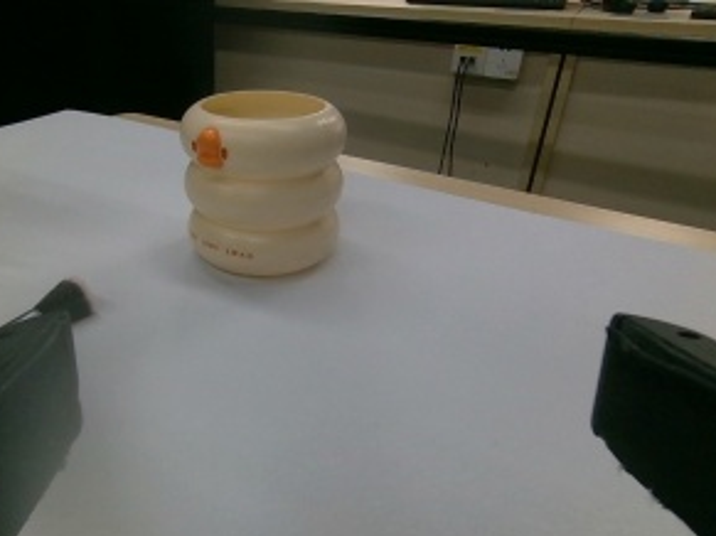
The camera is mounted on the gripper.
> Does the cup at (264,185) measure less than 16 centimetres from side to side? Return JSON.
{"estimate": true}
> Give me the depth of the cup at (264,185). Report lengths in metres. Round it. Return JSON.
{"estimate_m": 0.31}
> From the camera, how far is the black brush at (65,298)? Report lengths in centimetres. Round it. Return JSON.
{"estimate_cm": 30}
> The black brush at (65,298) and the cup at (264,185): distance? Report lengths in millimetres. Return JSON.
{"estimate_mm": 129}
